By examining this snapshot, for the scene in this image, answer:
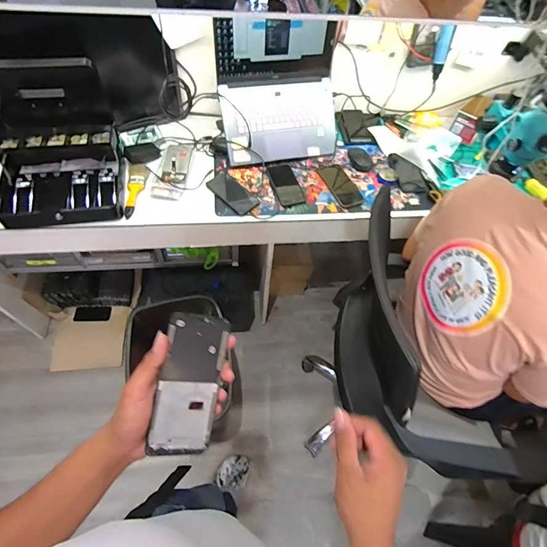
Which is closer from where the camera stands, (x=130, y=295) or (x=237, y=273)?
(x=237, y=273)

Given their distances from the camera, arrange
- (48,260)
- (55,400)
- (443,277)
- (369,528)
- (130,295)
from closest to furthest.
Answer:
(369,528), (443,277), (48,260), (55,400), (130,295)

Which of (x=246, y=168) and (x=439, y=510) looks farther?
(x=439, y=510)

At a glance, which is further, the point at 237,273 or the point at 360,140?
the point at 237,273

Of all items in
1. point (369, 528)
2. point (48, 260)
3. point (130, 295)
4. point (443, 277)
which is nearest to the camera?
point (369, 528)

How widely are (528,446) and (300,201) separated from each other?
1.404 m

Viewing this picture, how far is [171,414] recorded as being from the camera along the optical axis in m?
0.393

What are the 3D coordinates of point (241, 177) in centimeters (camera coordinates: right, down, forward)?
(-9.7, -29.4, 105.3)

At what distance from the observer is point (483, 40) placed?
1.036 meters

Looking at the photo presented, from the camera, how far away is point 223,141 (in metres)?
1.068

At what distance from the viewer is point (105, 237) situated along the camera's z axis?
98.3 centimetres

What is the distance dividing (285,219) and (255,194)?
12.1 cm

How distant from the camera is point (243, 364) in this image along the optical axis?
148.5 centimetres

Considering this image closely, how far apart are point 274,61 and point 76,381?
4.419ft

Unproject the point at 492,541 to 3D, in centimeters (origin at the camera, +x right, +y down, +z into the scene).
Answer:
(74.0, 90.4, 116.6)

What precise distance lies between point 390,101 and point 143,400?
1.186 meters

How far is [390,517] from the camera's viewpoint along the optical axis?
34.8 cm

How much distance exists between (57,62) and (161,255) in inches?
24.65

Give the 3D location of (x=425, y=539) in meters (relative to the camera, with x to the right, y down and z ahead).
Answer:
(0.540, 0.948, 1.228)

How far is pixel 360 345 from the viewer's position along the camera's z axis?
3.349ft

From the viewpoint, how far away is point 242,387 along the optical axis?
1449 millimetres

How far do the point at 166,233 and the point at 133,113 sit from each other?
1.479 feet

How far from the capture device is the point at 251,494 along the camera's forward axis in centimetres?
127.7
